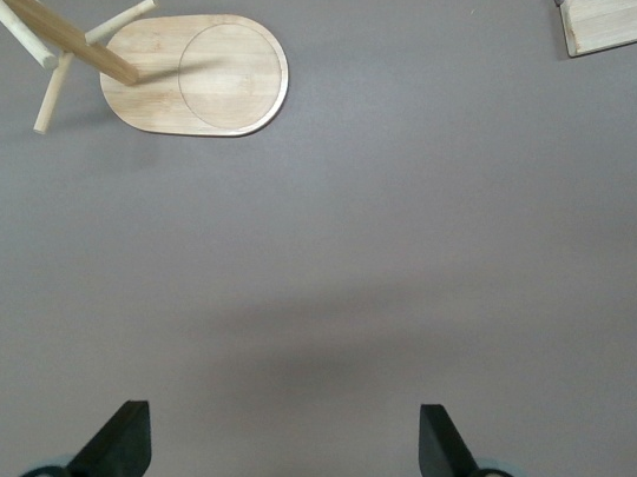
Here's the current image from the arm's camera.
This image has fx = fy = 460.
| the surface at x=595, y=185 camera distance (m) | 0.548 |
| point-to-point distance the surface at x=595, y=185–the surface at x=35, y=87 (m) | 0.678 |
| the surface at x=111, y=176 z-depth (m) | 0.548 |
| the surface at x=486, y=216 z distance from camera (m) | 0.553 |
